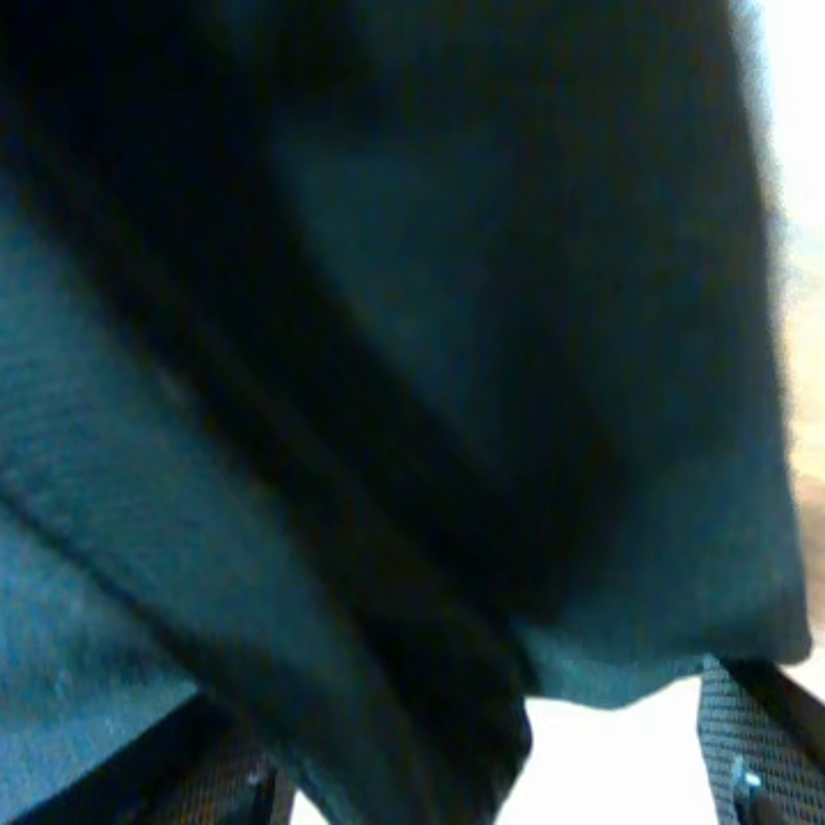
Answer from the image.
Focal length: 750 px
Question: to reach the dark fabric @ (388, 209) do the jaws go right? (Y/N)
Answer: N

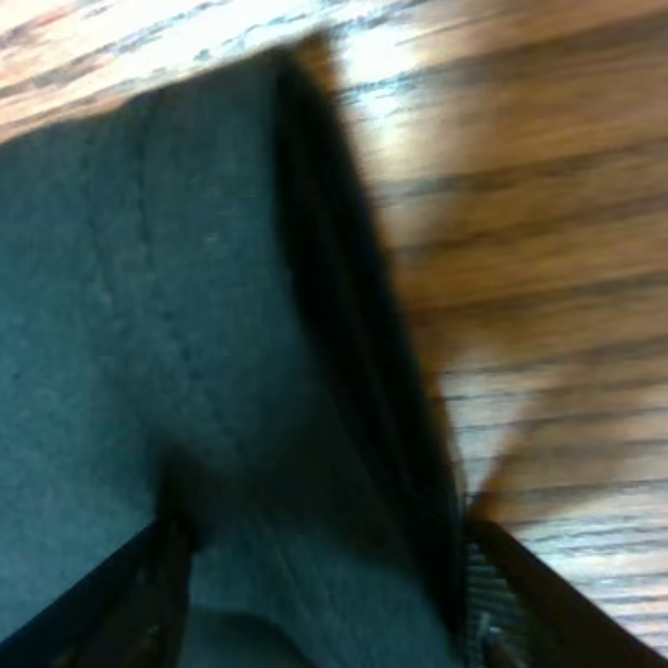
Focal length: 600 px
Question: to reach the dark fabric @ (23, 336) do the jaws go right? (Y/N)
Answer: N

